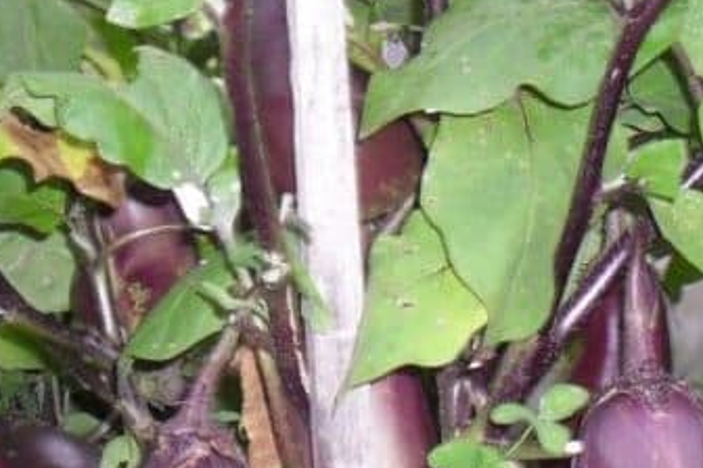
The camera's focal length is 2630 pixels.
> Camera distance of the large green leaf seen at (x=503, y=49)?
Around 1.024 m.
